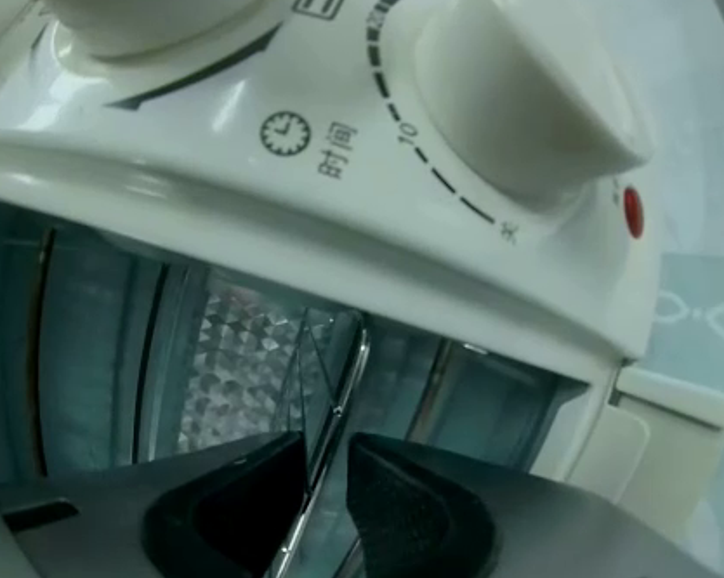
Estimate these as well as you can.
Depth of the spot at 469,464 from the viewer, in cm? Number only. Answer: 6.8
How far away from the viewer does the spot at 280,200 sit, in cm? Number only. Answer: 3.5
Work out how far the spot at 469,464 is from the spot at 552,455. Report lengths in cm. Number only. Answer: 2.6
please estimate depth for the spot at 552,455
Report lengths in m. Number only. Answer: 0.063
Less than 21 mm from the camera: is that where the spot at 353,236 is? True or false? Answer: False.
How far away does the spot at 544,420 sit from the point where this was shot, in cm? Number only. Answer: 7.1
